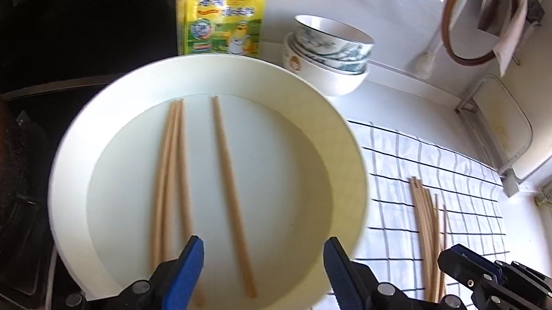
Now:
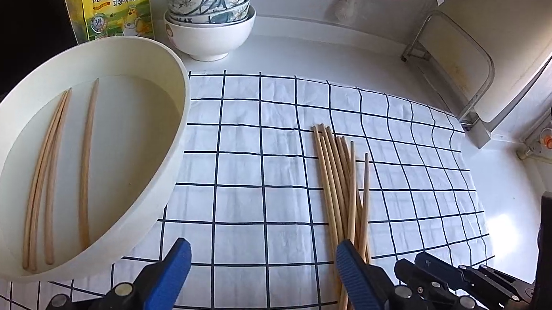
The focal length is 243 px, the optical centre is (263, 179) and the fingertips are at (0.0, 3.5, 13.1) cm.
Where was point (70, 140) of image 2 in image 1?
[200, 163]
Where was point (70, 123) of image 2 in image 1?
[195, 142]
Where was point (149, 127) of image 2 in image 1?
[296, 167]
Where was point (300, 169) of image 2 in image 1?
[405, 215]
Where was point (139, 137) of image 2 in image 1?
[289, 176]
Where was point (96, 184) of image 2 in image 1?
[252, 223]
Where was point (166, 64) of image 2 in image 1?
[313, 106]
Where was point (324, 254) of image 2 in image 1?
[419, 282]
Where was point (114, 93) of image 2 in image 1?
[244, 118]
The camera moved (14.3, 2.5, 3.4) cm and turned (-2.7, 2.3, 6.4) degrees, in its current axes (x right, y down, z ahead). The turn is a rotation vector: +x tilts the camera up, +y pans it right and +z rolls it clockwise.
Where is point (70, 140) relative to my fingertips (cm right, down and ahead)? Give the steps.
Match in image 1: (200, 163)
Lens distortion: too large to triangulate
Depth by eye ≈ 20.9 cm
Right of the camera ≈ -22.0 cm
Down from the camera ≈ -4.4 cm
Offset = (right, down, depth) - fingertips = (-22.0, -4.4, 20.9) - (0.0, 3.5, 13.1) = (-22.0, -7.9, 7.8) cm
Between the fingers? no
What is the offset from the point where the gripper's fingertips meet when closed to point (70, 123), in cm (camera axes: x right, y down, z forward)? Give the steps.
Match in image 1: (195, 142)
Lens distortion: too large to triangulate
Depth by eye ≈ 21.9 cm
Right of the camera ≈ -23.3 cm
Down from the camera ≈ -6.7 cm
Offset = (right, down, depth) - fingertips = (-23.3, -6.7, 21.9) - (0.0, 3.5, 13.1) = (-23.3, -10.2, 8.8) cm
Between the fingers? no
